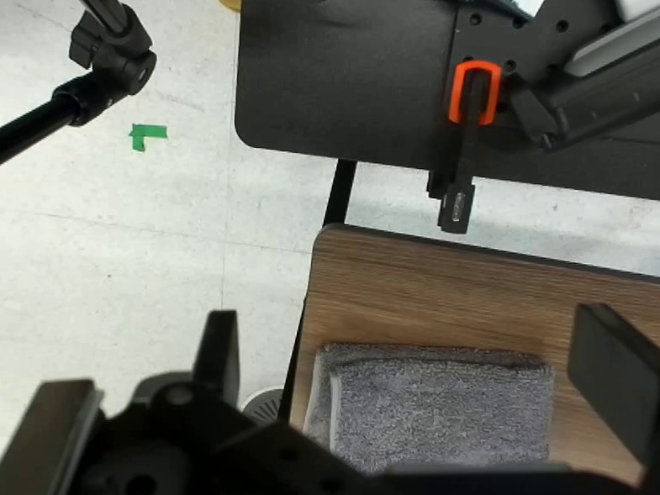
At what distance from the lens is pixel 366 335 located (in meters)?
0.49

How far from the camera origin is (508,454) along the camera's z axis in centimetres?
46.0

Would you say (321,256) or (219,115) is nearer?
(321,256)

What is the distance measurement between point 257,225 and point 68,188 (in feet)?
1.36

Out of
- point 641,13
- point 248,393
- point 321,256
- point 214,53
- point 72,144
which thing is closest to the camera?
point 641,13

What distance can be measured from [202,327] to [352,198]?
45.2cm

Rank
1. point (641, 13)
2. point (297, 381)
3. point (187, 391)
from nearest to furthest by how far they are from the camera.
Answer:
point (187, 391)
point (641, 13)
point (297, 381)

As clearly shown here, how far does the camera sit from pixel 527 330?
0.47 metres

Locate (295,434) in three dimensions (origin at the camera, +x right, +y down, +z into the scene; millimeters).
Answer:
(-5, 29, 94)

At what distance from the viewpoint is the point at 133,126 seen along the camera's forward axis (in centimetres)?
121.4

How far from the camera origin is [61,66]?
1.19 m

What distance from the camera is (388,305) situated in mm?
479

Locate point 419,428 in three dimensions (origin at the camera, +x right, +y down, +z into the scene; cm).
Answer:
(6.9, 14.0, 47.6)

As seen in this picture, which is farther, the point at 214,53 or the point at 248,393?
the point at 248,393

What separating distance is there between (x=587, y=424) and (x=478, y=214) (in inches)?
28.55

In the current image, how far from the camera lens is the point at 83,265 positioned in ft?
4.43

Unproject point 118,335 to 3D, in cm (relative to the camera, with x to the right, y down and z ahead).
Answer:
(-48.8, 20.4, 140.3)

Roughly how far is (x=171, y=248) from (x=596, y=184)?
1014 millimetres

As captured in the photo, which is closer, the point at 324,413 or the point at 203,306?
the point at 324,413

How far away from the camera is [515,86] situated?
38.6cm

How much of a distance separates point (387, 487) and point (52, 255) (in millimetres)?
1417

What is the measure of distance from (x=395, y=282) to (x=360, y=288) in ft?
0.09

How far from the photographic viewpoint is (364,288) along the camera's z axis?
0.48 metres
